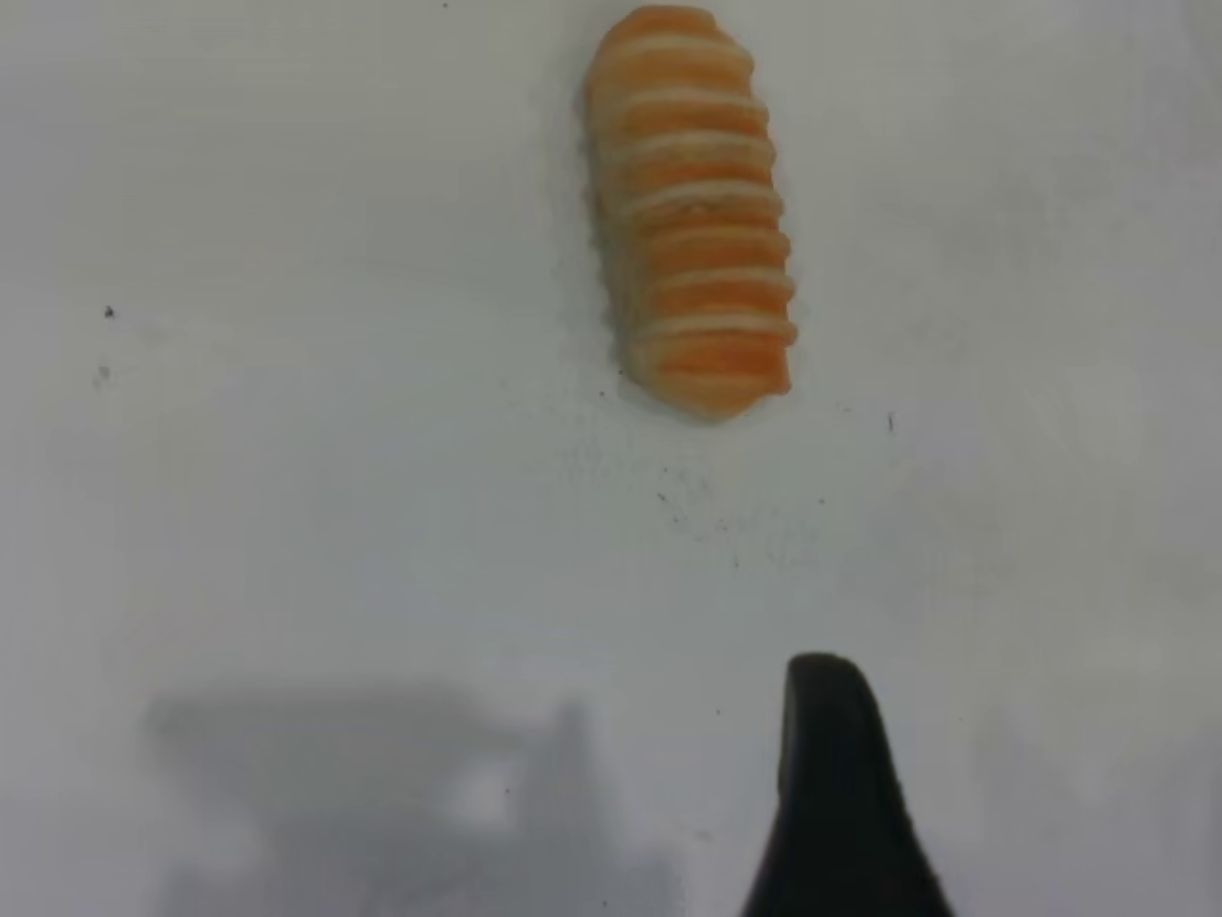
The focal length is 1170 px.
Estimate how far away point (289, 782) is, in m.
0.367
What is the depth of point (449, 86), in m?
0.427
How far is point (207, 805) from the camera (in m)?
0.361
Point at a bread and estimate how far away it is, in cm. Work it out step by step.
Location: (680, 148)
Edge pixels: (602, 225), (779, 199)
Apparent size = √((779 − 602)² + (225 − 199)²) = 179 px
Actual size ≈ 6.2 cm
Depth = focal length × actual size ÷ apparent size = 1170 × 6.2 ÷ 179 = 40.5 cm
